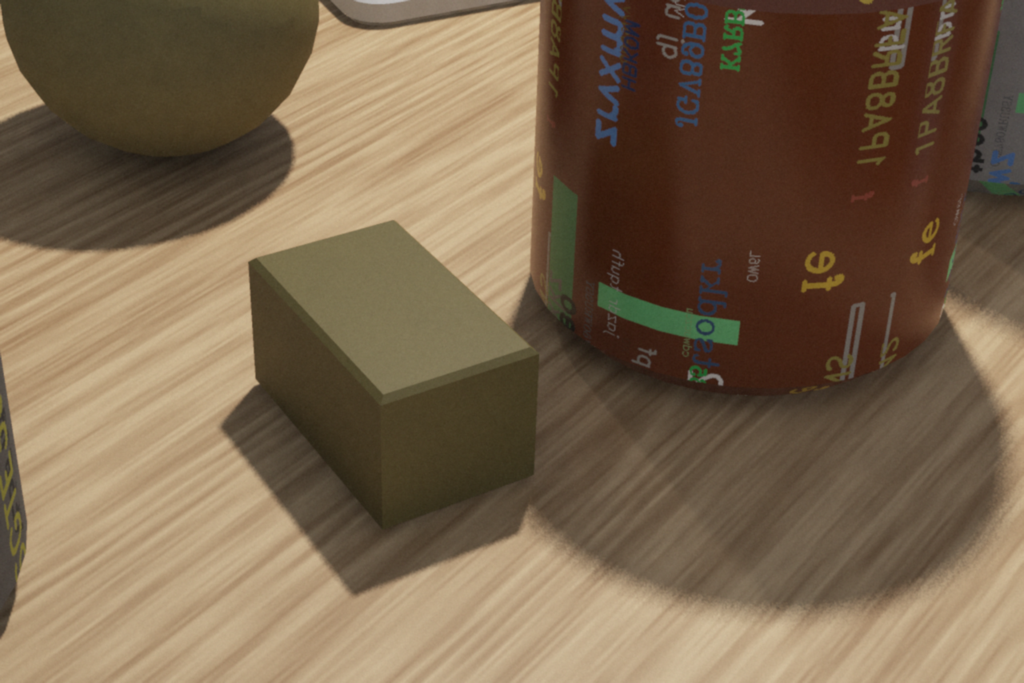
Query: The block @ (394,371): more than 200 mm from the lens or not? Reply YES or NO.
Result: YES
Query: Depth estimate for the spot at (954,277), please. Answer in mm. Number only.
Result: 365
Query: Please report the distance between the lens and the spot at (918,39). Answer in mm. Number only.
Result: 289
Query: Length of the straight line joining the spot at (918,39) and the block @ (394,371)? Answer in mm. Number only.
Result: 99
